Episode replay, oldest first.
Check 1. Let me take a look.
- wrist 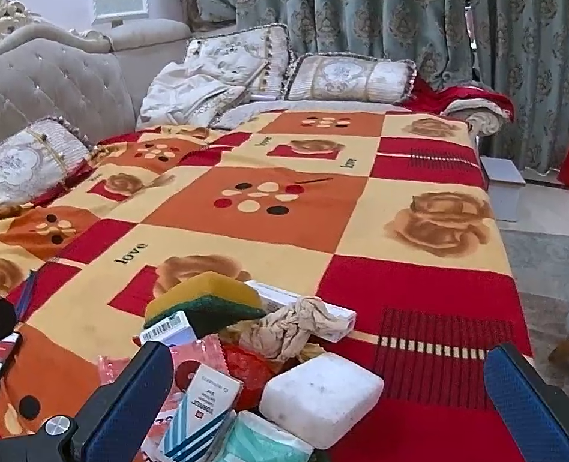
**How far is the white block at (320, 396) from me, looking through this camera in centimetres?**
approx. 24 cm

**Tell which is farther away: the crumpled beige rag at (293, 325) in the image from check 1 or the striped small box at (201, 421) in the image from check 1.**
the crumpled beige rag

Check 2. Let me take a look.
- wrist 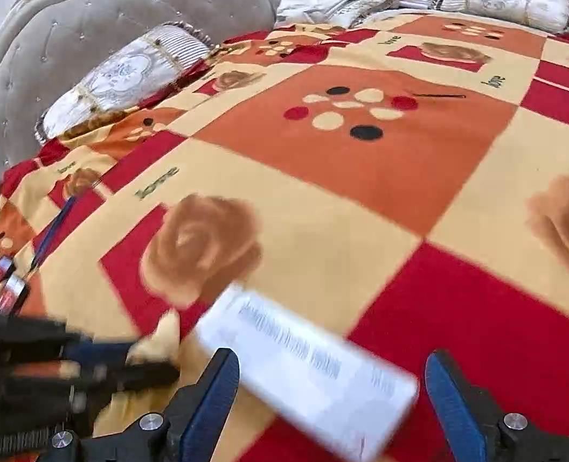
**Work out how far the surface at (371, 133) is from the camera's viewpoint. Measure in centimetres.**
approx. 31 cm

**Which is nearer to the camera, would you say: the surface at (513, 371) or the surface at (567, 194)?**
the surface at (513, 371)

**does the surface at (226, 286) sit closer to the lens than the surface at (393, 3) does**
yes

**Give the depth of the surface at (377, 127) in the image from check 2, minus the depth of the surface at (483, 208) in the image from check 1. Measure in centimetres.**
-21 cm

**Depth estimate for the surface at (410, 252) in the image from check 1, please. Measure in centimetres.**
approx. 45 cm

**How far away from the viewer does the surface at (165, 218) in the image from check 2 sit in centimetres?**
approx. 31 cm

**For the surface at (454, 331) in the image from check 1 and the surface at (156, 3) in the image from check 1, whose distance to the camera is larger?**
the surface at (156, 3) in the image from check 1

